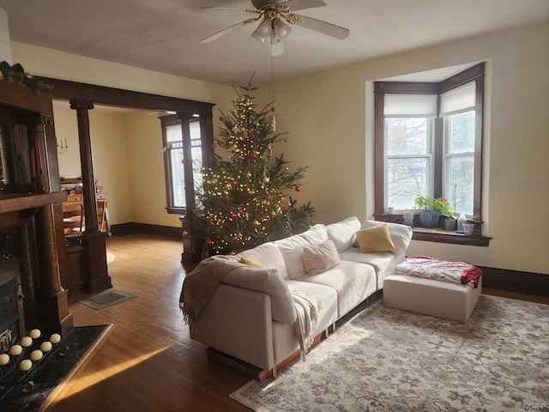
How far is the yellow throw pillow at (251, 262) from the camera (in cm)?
297.6
